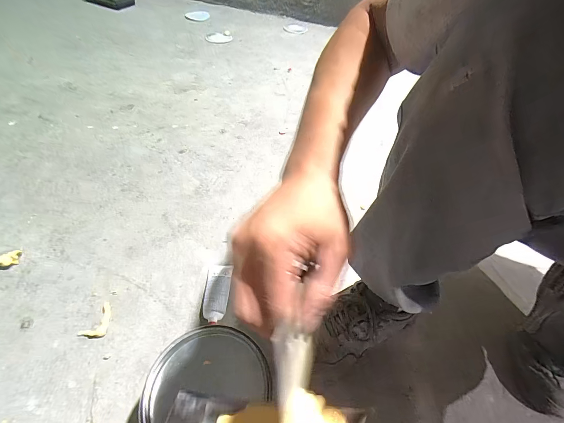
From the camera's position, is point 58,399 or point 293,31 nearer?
point 58,399

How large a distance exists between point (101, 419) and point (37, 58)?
0.997 metres

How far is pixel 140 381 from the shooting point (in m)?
0.414

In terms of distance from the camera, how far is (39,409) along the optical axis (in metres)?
0.385

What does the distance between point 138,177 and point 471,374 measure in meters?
0.746

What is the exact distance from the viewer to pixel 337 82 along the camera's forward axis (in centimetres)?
27.5

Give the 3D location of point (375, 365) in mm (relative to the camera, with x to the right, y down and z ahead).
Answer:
(151, 248, 451)

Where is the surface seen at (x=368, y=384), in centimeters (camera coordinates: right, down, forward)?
(13.4, 26.7, 43.1)

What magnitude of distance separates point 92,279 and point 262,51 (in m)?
1.000

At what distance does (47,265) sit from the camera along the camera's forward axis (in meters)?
0.503

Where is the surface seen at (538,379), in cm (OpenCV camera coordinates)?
(38.9, 25.4, 42.4)

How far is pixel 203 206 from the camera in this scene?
2.018ft

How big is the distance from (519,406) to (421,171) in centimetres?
46.1

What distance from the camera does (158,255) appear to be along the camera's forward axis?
0.536 m

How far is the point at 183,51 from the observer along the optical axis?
3.300ft

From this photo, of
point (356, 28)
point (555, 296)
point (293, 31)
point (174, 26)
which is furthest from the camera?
point (293, 31)

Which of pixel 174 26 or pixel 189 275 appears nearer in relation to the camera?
pixel 189 275

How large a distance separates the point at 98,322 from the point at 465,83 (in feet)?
1.851

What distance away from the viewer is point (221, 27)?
115.3cm

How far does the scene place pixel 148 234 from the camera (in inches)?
22.15

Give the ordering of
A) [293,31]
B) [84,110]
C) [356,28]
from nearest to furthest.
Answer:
[356,28], [84,110], [293,31]

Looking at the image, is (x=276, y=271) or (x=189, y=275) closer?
(x=276, y=271)

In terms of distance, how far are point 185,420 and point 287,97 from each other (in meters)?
0.917
